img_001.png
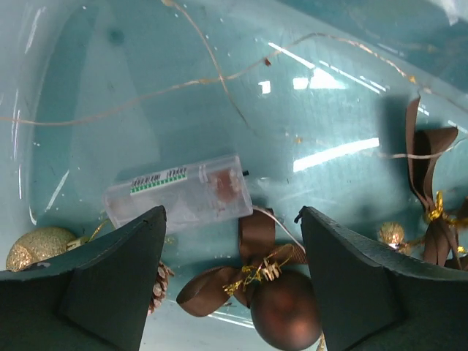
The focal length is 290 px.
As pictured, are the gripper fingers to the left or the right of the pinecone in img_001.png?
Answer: right
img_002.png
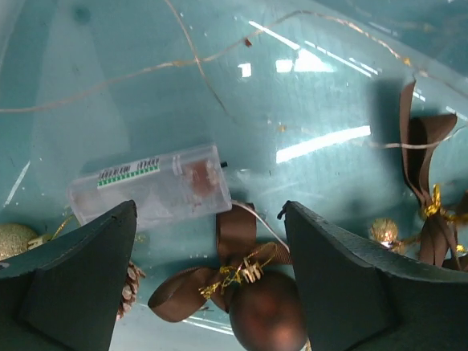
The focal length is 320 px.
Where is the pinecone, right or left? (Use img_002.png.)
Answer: left
